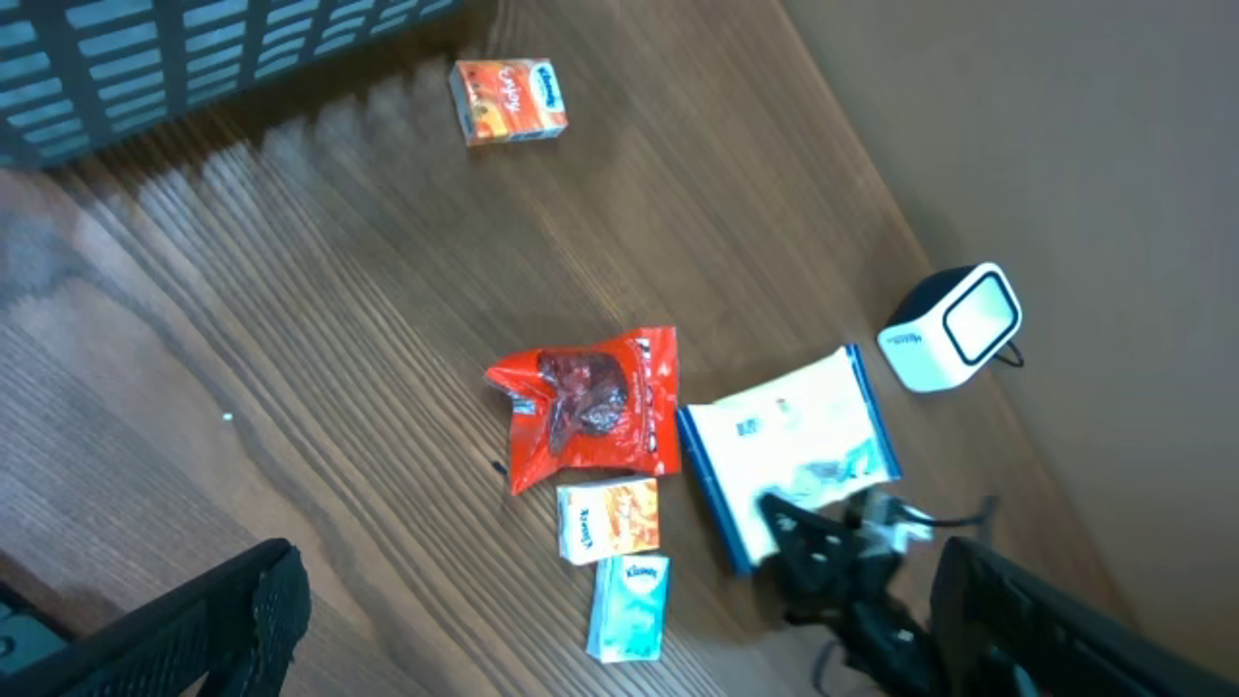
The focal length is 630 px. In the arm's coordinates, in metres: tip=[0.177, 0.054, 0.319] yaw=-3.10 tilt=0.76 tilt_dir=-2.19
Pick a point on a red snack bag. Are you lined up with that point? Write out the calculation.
Red snack bag: at (591, 395)
Where the gripper would land if lowered straight down: (341, 457)
Error right in the image ≈ 0.149 m
Error up in the image ≈ 0.041 m
Image right, in the arm's axes = (cos(yaw), sin(yaw)) = (cos(-3.10), sin(-3.10)) = (-0.999, -0.042)
Image up, in the arm's axes = (-sin(yaw), cos(yaw)) = (0.042, -0.999)
Move = error right · image right + error up · image up = 0.149 · (-0.999, -0.042) + 0.041 · (0.042, -0.999) = (-0.147, -0.047) m
Goal = tip + move = (0.177, 0.054) + (-0.147, -0.047) = (0.030, 0.007) m
Length of the move = √((-0.147)² + (-0.047)²) = 0.154 m
Lined up (within 0.02 m)? 0.154 ≥ 0.02, so no
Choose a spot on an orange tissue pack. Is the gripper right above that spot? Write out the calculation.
Orange tissue pack: at (506, 90)
Where the gripper would land if lowered straight down: (341, 457)
Error right in the image ≈ 0.089 m
Error up in the image ≈ 0.252 m
Image right, in the arm's axes = (cos(yaw), sin(yaw)) = (cos(-3.10), sin(-3.10)) = (-0.999, -0.042)
Image up, in the arm's axes = (-sin(yaw), cos(yaw)) = (0.042, -0.999)
Move = error right · image right + error up · image up = 0.089 · (-0.999, -0.042) + 0.252 · (0.042, -0.999) = (-0.078, -0.255) m
Goal = tip + move = (0.177, 0.054) + (-0.078, -0.255) = (0.099, -0.201) m
Length of the move = √((-0.078)² + (-0.255)²) = 0.267 m
Lined up (within 0.02 m)? 0.267 ≥ 0.02, so no
